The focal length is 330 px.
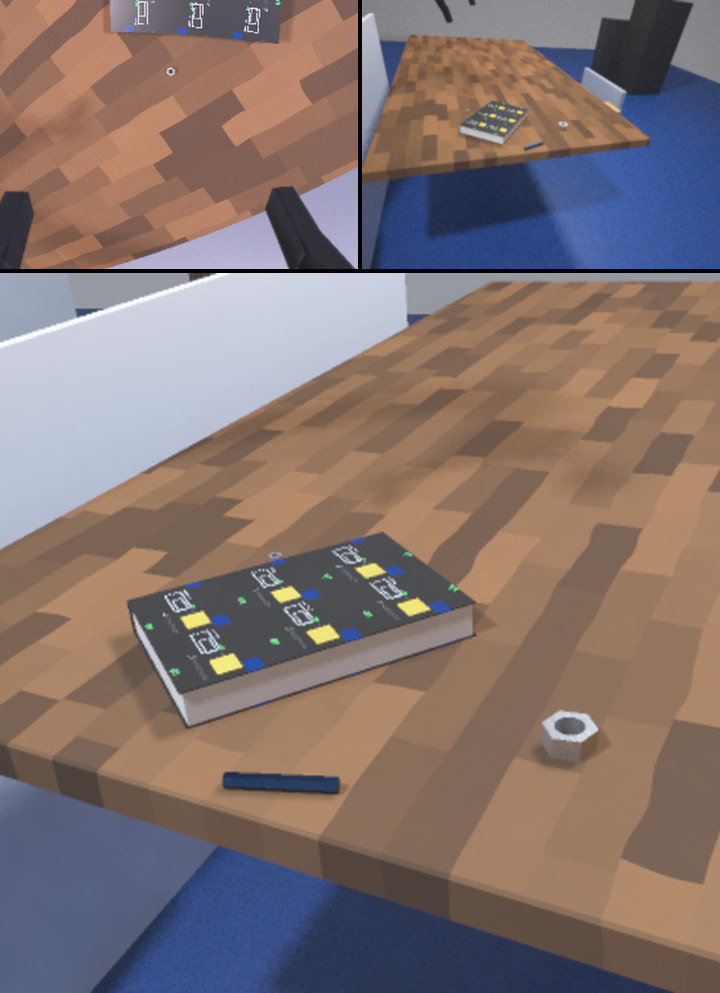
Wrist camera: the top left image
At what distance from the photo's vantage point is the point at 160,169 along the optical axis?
0.48 meters

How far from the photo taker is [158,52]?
0.41 meters

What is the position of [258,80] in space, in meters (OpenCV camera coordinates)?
(0.099, -0.066, 0.404)

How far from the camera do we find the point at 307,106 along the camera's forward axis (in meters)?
0.41

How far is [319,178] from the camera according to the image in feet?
1.46

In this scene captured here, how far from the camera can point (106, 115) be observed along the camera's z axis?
18.15 inches

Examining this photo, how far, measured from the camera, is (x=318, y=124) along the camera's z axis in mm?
412

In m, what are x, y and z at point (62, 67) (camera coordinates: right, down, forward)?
(-0.162, -0.095, 0.441)

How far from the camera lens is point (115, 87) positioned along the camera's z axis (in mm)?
440

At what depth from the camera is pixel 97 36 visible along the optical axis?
16.29 inches

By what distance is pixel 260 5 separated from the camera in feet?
1.12
